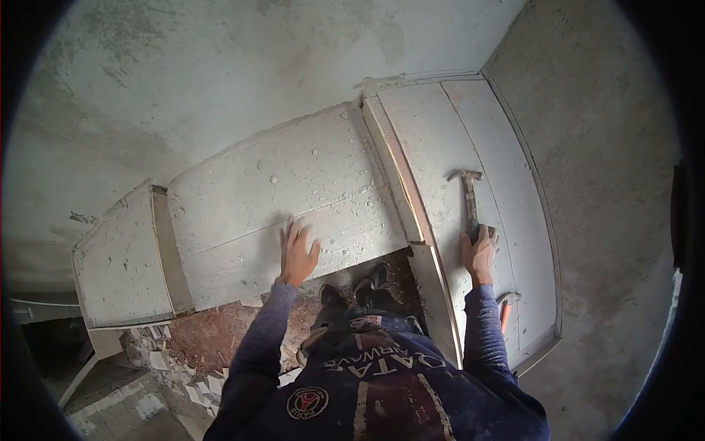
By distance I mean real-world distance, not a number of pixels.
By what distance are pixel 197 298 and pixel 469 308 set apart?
0.844m

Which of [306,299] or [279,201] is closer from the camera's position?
[279,201]

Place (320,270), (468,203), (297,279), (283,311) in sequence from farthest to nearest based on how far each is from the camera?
(320,270) > (468,203) > (297,279) > (283,311)

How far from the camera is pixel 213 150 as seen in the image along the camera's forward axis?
634mm

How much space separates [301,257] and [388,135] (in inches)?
15.80

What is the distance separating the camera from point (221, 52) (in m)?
0.304

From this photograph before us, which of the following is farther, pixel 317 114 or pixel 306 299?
pixel 306 299

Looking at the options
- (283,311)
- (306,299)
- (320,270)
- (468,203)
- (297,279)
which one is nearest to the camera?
(283,311)

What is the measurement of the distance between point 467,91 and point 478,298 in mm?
647

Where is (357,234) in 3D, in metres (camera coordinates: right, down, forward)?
(0.039, 0.053, 0.667)

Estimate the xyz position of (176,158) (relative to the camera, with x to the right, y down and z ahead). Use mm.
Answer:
(-545, -188, 567)

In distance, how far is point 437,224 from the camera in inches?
21.99

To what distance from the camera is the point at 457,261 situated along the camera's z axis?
1.799 feet

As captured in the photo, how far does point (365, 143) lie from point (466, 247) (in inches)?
17.24

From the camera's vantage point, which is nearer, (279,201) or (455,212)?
(455,212)

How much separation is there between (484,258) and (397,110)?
0.466 meters

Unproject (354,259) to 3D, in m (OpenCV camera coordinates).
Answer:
(0.029, 0.127, 0.659)

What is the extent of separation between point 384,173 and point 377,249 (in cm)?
23.5

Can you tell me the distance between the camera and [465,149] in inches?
22.93

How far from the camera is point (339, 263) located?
65.7 cm

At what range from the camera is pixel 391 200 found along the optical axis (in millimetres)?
674

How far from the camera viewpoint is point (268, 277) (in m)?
0.663

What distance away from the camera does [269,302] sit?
0.449 m
